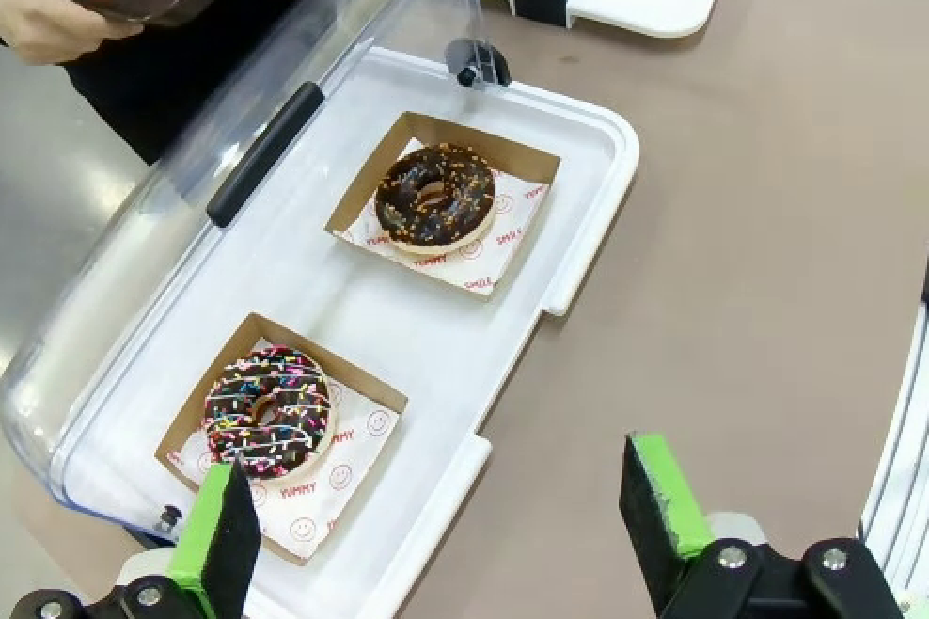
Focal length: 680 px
will need to grip the chocolate donut at 435,198, how wide is it
[A] 0.343 meters
[B] 0.048 meters
[C] 0.178 meters
[D] 0.092 meters
Answer: [D]
Please tell me the depth of the chocolate donut at 435,198 as seen from the camera.
[A] 1.005 meters
[B] 0.717 meters
[C] 0.512 meters
[D] 1.410 meters
Answer: [C]
